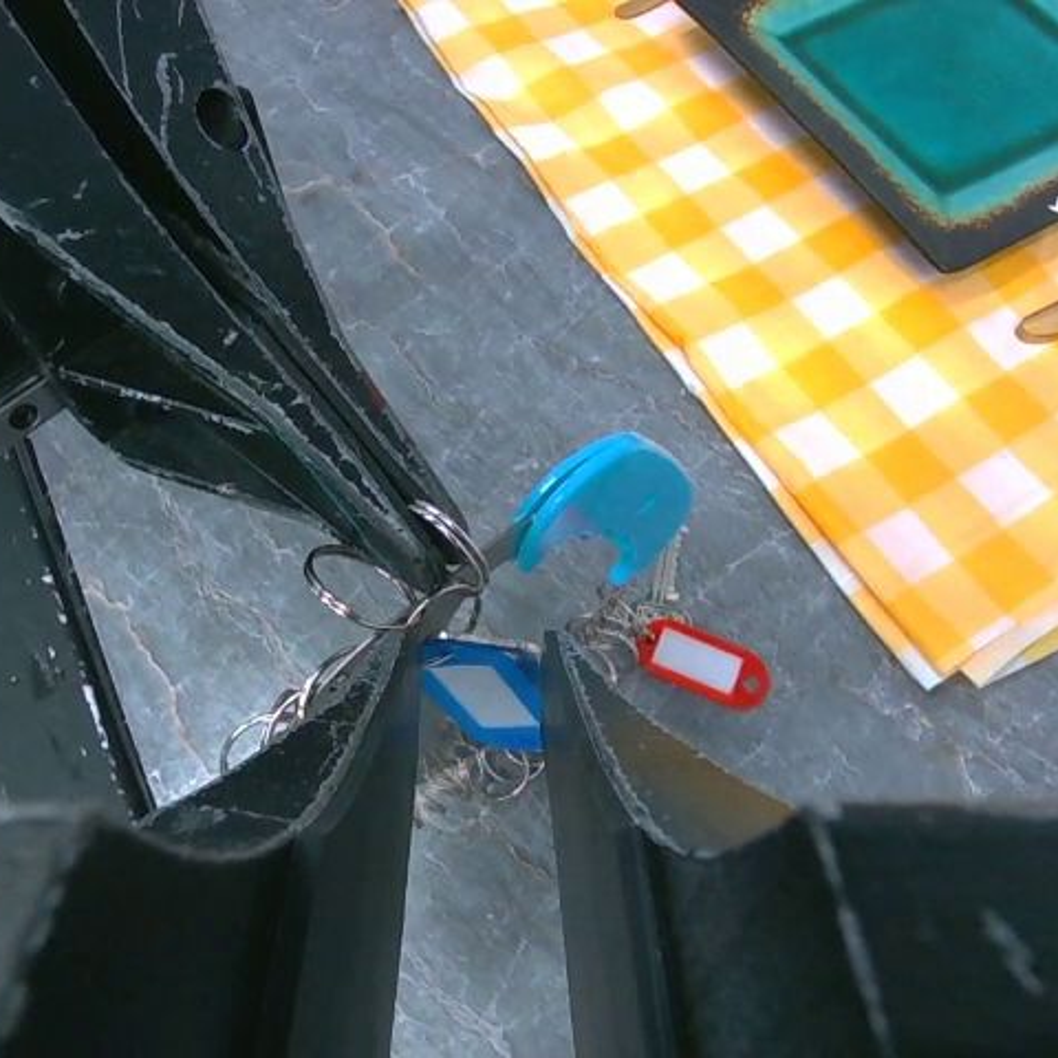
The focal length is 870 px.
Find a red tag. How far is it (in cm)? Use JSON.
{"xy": [684, 655], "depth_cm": 29.2}
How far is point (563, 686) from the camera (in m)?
0.119
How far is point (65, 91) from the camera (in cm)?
12.7
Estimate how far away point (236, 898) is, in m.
0.045
